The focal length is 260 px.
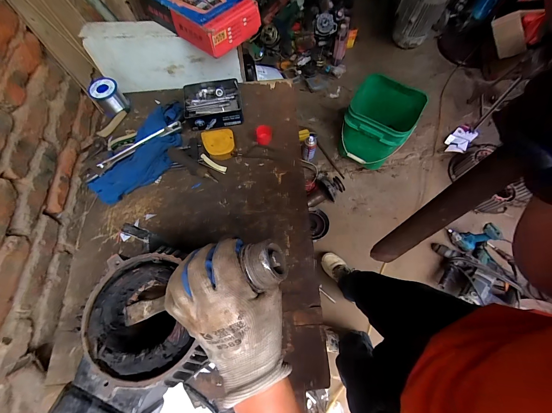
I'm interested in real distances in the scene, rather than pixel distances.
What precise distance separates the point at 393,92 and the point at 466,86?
1.599 feet

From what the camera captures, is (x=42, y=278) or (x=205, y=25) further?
(x=42, y=278)

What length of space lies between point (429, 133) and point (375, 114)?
310mm

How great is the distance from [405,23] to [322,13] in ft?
1.15

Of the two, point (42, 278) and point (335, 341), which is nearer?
point (42, 278)

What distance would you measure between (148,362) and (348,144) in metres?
1.11

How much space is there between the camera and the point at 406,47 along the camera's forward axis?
47.82 inches

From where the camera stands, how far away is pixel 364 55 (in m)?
1.24

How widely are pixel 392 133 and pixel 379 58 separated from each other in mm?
508

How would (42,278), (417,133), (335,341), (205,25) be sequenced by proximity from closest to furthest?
(205,25) < (42,278) < (335,341) < (417,133)

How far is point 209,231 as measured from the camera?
1.681 feet

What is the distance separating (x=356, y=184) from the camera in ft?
4.30

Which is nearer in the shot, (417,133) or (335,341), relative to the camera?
(335,341)

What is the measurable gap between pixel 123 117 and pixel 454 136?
1.28 meters

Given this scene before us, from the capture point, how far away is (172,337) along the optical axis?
0.28 metres

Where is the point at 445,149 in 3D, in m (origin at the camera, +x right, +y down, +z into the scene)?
(0.769, -0.261, 1.173)

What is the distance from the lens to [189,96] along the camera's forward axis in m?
0.59

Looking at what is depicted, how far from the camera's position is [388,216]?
1249 millimetres

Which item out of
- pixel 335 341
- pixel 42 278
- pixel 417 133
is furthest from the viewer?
pixel 417 133

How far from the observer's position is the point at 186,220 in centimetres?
53.0

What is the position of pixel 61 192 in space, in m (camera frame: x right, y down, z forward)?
(-0.538, -0.035, 0.650)

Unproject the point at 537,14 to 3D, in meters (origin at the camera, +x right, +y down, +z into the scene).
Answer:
(0.907, -0.668, 0.896)

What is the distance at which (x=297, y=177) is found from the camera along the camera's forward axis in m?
0.56
